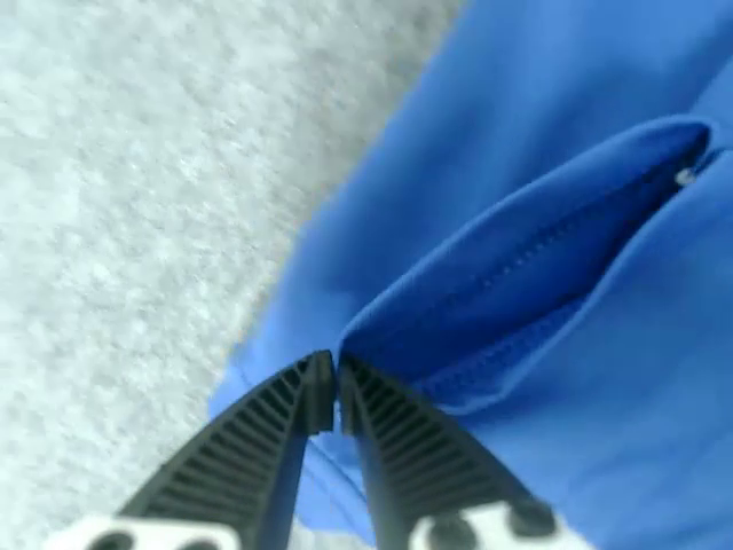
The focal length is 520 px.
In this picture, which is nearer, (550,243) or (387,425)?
(387,425)

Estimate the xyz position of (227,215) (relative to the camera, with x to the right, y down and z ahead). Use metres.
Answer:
(-0.049, -0.022, 0.185)

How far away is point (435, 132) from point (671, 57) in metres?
0.06

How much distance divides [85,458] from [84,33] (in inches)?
6.78

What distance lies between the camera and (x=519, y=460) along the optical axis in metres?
0.14

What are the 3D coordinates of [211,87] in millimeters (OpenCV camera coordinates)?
(-53, -65, 180)

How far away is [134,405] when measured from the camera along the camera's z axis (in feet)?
0.69

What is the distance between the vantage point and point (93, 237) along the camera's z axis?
20.5 centimetres

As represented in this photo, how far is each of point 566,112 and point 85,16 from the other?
0.576 ft

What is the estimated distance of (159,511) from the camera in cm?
7.9

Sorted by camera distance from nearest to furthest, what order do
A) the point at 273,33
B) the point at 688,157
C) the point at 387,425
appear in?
the point at 387,425, the point at 688,157, the point at 273,33

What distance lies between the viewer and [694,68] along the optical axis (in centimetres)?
12.5

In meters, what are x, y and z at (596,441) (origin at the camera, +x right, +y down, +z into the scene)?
(0.061, 0.044, 0.137)

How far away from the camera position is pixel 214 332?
193 millimetres

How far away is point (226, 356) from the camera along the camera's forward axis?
0.19 m

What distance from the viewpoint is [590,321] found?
133mm

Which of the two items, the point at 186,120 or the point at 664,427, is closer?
the point at 664,427

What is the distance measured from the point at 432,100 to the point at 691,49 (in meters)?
0.06

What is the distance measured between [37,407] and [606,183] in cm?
24.1

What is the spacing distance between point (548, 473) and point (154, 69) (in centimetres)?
18.4

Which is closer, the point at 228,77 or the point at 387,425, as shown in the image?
the point at 387,425

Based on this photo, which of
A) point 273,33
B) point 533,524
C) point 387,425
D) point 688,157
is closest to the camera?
point 533,524

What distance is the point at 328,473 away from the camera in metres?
0.15
